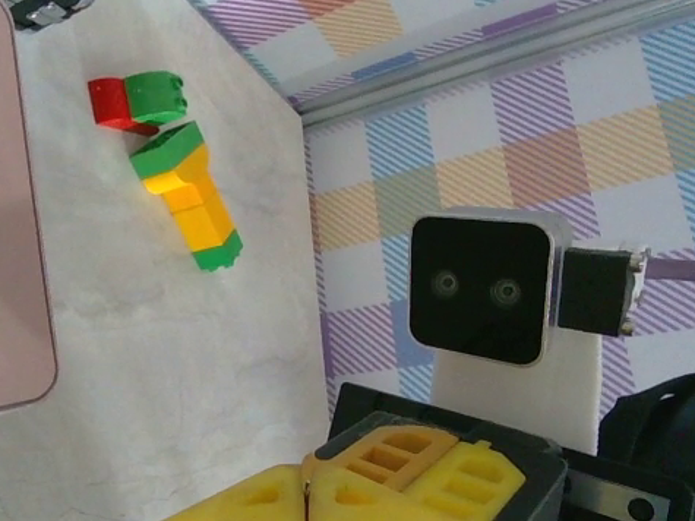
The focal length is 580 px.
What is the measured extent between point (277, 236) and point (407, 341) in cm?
22.6

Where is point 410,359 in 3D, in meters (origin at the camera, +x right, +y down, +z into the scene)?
(0.080, 0.127, 0.741)

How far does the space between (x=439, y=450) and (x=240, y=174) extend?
50.1cm

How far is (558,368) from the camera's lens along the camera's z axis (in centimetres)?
16.8

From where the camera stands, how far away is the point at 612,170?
27.86 inches

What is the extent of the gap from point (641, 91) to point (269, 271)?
1.611 ft

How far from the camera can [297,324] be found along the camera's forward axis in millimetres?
662

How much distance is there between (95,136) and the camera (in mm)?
401

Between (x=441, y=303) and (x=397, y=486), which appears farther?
(x=441, y=303)

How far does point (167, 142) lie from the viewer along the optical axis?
0.435 meters

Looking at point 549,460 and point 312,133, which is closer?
point 549,460

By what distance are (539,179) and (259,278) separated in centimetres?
37.7

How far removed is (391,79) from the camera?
802mm

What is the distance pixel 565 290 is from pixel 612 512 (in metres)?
0.060

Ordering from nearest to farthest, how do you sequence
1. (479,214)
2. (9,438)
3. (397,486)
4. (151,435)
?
1. (397,486)
2. (479,214)
3. (9,438)
4. (151,435)

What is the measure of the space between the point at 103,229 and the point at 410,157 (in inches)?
19.68

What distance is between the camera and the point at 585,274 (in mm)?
162

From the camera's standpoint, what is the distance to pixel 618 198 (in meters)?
0.699

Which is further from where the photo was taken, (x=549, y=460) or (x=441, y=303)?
(x=441, y=303)

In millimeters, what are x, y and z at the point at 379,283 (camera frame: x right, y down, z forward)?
(42, 31, 779)

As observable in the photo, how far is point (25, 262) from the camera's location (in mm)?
222

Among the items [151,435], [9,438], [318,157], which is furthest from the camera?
[318,157]

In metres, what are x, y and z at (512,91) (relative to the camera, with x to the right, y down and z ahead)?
(0.213, -0.219, 0.770)
